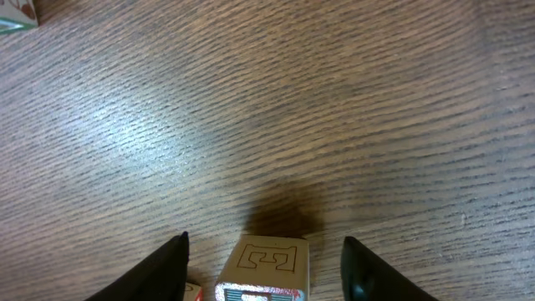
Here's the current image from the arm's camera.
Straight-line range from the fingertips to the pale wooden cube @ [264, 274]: 0.8 cm.
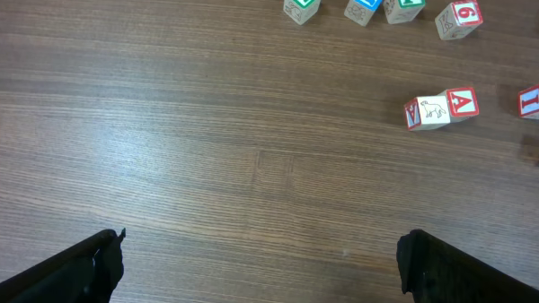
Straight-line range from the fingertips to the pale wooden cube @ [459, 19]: 34.2 cm.
